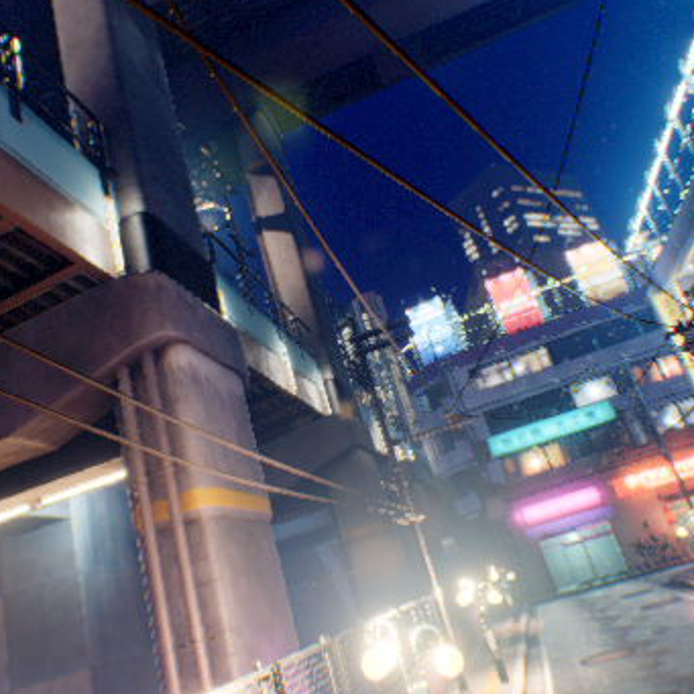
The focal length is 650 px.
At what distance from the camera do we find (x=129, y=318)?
1179 cm

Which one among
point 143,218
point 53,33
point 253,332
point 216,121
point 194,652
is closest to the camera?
point 194,652

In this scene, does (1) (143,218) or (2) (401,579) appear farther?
(2) (401,579)

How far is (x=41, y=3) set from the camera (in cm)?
2252

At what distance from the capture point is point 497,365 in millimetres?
43480

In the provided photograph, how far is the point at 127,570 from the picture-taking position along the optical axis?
24.4m

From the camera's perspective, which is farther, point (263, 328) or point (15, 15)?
point (15, 15)

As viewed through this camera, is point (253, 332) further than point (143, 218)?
Yes

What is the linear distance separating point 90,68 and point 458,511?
35186 mm

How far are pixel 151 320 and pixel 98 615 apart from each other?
586 inches

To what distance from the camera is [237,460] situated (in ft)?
42.0

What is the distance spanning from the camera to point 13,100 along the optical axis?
35.3 feet

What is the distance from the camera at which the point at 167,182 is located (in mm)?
14819

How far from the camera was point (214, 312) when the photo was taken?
565 inches

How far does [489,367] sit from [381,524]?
2168 cm

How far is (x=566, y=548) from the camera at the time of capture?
41.8m

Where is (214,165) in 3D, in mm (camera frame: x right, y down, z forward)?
(-4981, -6778, 24249)

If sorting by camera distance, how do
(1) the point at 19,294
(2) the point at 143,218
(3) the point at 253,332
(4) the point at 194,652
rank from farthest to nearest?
(3) the point at 253,332 > (2) the point at 143,218 > (1) the point at 19,294 > (4) the point at 194,652

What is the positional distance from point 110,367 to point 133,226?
120 inches

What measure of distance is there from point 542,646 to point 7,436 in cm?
1728

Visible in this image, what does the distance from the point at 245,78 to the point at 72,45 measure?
14.5 m

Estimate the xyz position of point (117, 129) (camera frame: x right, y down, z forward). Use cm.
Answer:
(-499, -471, 1397)

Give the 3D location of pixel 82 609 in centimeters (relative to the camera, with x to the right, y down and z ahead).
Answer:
(-879, 870, 2138)
